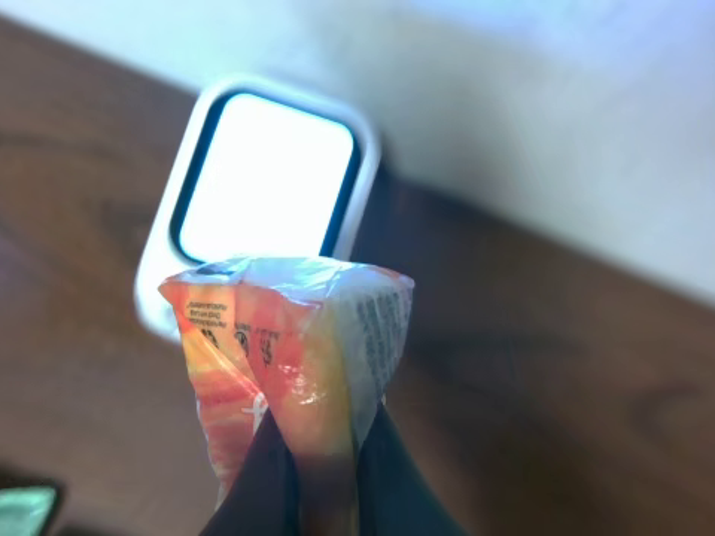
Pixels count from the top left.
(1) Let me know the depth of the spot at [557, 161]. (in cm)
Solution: 28.0 centimetres
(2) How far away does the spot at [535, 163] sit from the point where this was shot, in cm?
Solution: 28.6 centimetres
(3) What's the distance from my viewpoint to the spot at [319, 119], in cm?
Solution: 21.9 centimetres
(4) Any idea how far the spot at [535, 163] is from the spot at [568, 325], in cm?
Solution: 10.6 centimetres
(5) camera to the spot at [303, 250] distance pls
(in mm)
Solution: 215 millimetres
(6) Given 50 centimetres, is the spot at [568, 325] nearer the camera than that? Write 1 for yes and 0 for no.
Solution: 1
